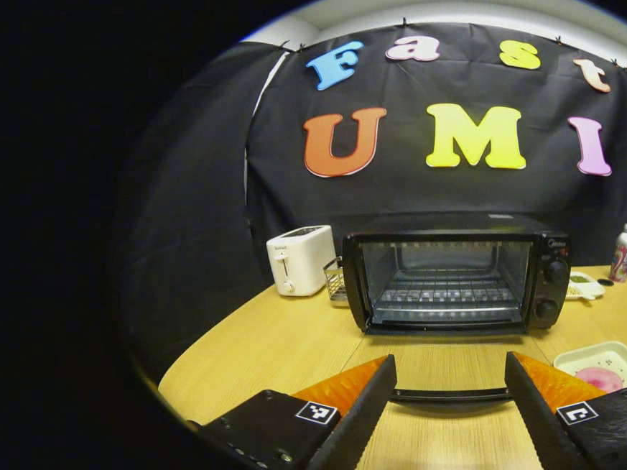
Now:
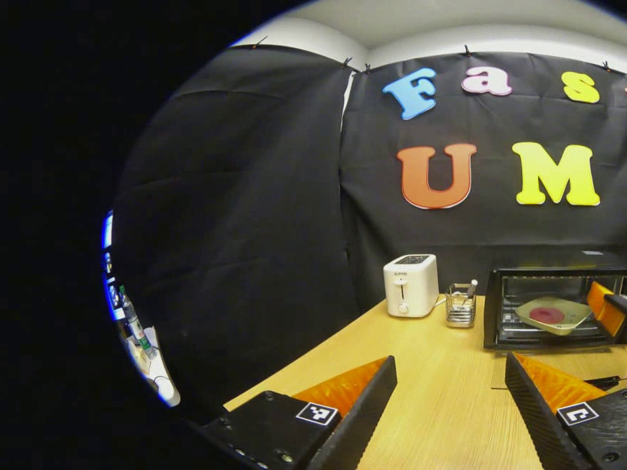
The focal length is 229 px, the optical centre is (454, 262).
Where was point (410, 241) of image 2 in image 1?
[310, 212]
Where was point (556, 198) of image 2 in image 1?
[473, 160]
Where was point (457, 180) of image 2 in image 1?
[361, 145]
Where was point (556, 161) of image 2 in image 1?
[476, 122]
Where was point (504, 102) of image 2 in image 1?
[428, 67]
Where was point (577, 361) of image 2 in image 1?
[471, 351]
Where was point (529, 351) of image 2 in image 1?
[414, 337]
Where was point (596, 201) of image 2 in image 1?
[521, 164]
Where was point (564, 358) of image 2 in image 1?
[456, 348]
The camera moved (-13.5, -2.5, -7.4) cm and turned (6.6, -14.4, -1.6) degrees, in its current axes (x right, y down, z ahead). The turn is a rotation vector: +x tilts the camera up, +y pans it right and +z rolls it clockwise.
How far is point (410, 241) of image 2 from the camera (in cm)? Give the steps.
Same point in image 1: (310, 212)
Lens distortion: too large to triangulate
Depth by eye: about 84.9 cm
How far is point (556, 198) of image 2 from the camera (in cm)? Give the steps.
Same point in image 1: (473, 160)
Lens distortion: too large to triangulate
Depth by eye: about 75.7 cm
